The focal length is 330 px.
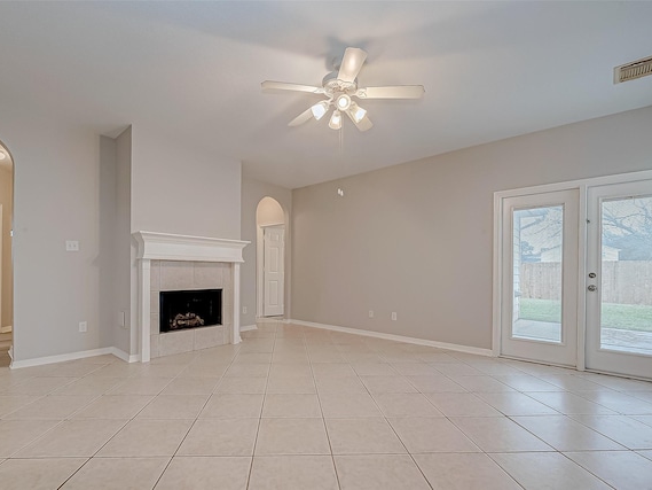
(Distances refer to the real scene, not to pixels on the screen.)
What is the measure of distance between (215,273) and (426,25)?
11.9 ft

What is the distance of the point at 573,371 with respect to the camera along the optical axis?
3629 mm

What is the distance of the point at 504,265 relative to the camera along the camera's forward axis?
417cm

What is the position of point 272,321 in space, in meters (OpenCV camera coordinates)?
(-1.07, 1.50, 6.49)

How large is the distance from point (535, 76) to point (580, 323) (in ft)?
8.41

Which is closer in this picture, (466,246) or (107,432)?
(107,432)

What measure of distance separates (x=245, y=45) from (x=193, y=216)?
8.12 ft

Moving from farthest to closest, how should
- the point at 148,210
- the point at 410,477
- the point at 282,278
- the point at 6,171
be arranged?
the point at 282,278, the point at 6,171, the point at 148,210, the point at 410,477

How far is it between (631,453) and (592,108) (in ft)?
9.99

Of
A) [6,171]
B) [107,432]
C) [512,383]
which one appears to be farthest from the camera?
[6,171]

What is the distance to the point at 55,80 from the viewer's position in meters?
2.80

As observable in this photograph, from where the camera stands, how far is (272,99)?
3.14 meters

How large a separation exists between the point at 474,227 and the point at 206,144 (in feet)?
11.9

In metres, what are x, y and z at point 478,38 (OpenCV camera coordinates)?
(1.05, -1.43, 2.35)

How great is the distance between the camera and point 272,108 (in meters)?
3.32

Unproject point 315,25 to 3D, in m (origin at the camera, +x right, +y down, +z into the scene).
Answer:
(-0.07, -1.43, 2.18)

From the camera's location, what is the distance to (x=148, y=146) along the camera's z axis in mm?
3854

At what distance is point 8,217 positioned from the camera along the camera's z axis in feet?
17.5

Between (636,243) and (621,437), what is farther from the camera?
(636,243)

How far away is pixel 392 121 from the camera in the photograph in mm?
3647

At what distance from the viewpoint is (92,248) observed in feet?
12.7

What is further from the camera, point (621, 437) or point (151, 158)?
point (151, 158)

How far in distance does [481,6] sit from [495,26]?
0.25m
